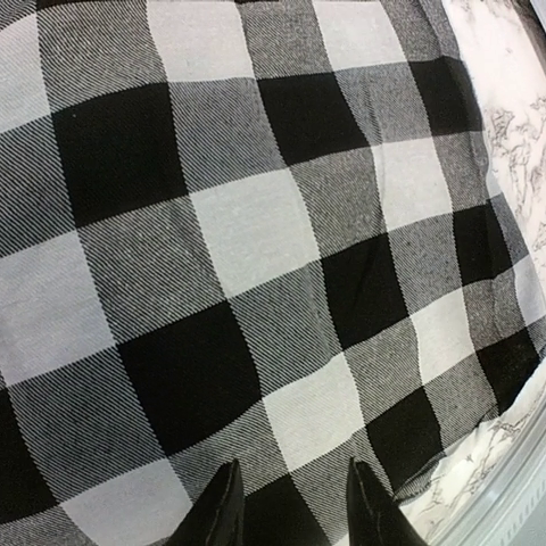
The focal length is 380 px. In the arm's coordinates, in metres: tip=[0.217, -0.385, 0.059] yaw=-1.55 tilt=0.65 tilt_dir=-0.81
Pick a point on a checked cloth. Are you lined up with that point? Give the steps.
Checked cloth: at (220, 238)
Going straight down, the gripper lands at: (239, 430)
Offset right in the picture ~ -0.004 m
Offset up in the picture ~ 0.068 m
Picture right, in the arm's axes = (cos(yaw), sin(yaw)) = (cos(-1.55), sin(-1.55)) = (0.021, -1.000)
Picture up, in the arm's axes = (-sin(yaw), cos(yaw)) = (1.000, 0.021)
Move = offset right * picture right + offset up * picture up = -0.004 * (0.021, -1.000) + 0.068 * (1.000, 0.021) = (0.068, 0.005) m
Goal = tip + move = (0.217, -0.385) + (0.068, 0.005) = (0.285, -0.380) m
Distance to move = sqrt(0.068**2 + 0.005**2) = 0.068 m
Lined up (within 0.02 m)? 0.068 >= 0.02, so no
